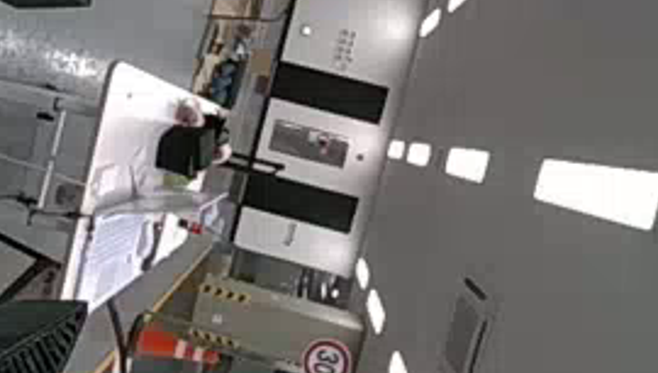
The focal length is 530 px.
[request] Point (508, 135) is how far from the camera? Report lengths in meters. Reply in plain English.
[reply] Point (508, 135) sits about 4.41m away.
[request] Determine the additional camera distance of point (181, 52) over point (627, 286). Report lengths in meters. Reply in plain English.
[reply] Depth difference is 1.23m.
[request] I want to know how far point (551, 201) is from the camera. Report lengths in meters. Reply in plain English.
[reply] 3.46m or so.
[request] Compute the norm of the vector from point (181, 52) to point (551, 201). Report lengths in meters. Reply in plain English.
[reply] Somewhere around 2.76m.
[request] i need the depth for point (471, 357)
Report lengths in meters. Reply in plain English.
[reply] It's 4.07m away.
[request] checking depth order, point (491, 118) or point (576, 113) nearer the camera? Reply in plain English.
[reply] That would be point (576, 113).
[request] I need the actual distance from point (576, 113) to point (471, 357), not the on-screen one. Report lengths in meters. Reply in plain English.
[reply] Roughly 1.90m.
